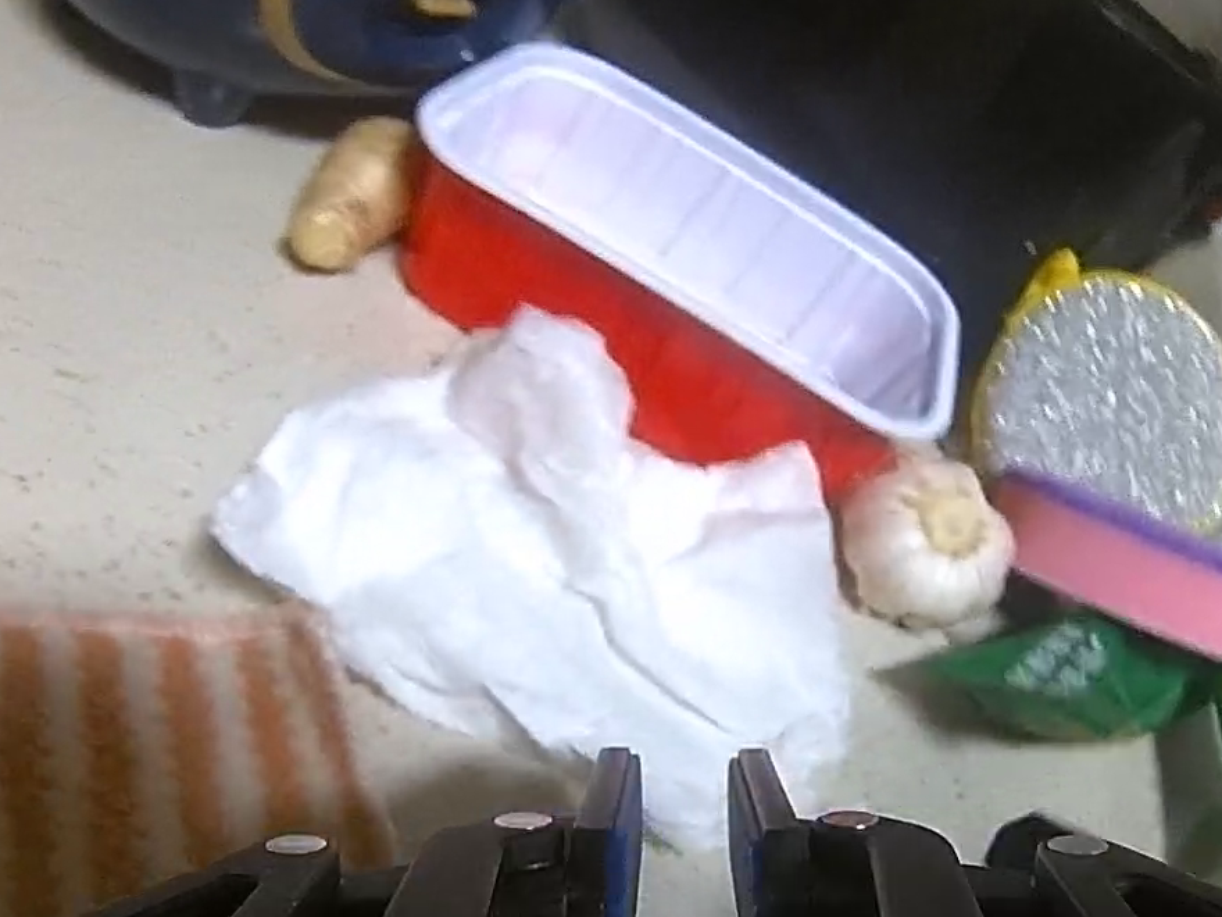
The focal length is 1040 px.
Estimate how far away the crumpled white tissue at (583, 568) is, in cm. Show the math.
Physical span ≈ 16.4 cm
Edge pixels: (298, 408), (851, 718)
Apparent span = sqrt((851 - 298)^2 + (718 - 408)^2) = 634 px
Depth = focal length * physical span / apparent span = 1040 * 16.4 / 634 = 26.9 cm
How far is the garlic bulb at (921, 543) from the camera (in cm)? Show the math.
Physical span ≈ 5.3 cm
Edge pixels: (896, 625), (948, 458)
Apparent span = sqrt((948 - 896)^2 + (625 - 458)^2) = 175 px
Depth = focal length * physical span / apparent span = 1040 * 5.3 / 175 = 31.5 cm
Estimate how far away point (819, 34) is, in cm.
36.7
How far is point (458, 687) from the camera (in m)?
0.225
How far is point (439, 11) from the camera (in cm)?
28.6
